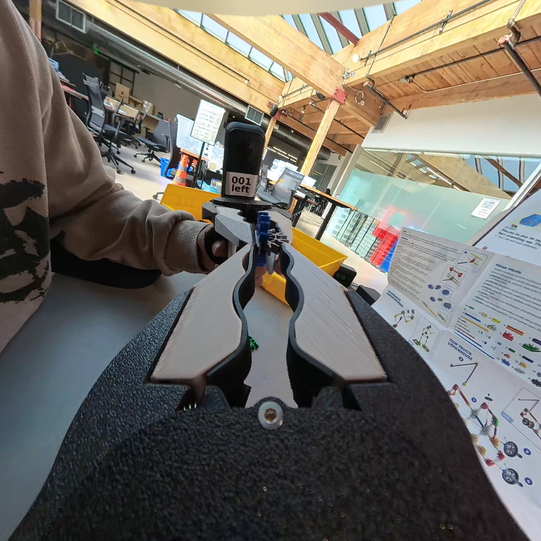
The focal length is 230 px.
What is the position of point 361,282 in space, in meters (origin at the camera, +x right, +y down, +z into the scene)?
(1.409, 0.189, 3.497)

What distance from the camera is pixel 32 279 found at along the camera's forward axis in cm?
23.5

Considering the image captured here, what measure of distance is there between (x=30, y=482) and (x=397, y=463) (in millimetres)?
229

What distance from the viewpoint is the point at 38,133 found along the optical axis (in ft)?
0.70

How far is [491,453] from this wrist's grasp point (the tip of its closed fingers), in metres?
0.43

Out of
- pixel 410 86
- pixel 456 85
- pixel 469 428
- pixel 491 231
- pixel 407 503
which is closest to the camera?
pixel 407 503

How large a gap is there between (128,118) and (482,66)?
602.7cm

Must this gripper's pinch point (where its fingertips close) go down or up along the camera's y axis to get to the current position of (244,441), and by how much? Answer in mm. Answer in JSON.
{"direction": "down", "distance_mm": 50}

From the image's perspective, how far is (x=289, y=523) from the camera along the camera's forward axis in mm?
38

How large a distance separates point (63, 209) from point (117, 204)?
60mm

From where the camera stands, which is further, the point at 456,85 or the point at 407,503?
the point at 456,85

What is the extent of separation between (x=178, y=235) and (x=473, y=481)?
329 mm

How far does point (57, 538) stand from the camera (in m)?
0.04

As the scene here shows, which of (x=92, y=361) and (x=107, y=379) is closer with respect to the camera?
(x=107, y=379)

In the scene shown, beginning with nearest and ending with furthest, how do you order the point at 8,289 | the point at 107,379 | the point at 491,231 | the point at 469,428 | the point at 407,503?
the point at 407,503, the point at 107,379, the point at 8,289, the point at 469,428, the point at 491,231

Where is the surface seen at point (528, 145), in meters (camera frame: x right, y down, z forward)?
(3.454, -1.673, 3.039)

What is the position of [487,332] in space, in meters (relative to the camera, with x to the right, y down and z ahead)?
(0.326, 0.093, 0.341)

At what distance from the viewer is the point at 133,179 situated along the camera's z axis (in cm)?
354.6

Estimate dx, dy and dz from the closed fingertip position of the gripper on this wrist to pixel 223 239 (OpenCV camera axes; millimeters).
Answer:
(-55, -22, 116)

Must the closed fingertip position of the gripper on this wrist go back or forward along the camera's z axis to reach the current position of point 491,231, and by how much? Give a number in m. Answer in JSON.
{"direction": "forward", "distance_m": 0.270}

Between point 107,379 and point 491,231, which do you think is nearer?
point 107,379

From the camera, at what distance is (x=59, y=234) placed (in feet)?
1.01

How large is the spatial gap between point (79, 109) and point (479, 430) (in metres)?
5.23

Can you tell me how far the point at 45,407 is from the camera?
0.18 meters

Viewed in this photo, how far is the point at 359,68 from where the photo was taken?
15.038ft

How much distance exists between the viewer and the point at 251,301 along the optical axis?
0.45 metres

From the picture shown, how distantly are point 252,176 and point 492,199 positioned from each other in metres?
4.56
